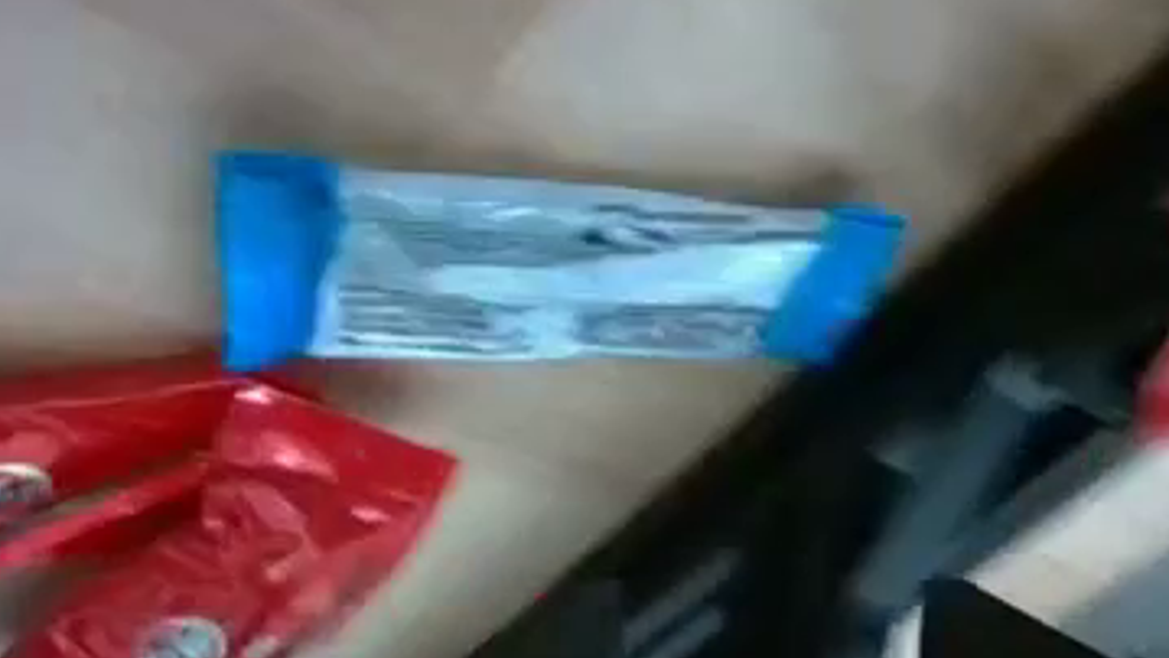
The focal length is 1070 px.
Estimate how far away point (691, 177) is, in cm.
15.5
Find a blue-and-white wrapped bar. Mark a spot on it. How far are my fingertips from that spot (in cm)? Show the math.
Where the fingertips would meet: at (801, 640), depth ≈ 10.9 cm
Blue-and-white wrapped bar: at (548, 262), depth ≈ 15.0 cm
Ahead = object depth − fingertip depth = 15.0 − 10.9 = 4.1 cm
Right of the fingertips ≈ -3.2 cm
Down from the fingertips ≈ -4.6 cm
Straight-line distance = √(ahead² + right² + down²) = √(4.1² + (-3.2)² + (-4.6)²) = 6.9 cm
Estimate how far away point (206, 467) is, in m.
0.152
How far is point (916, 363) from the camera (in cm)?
18.8
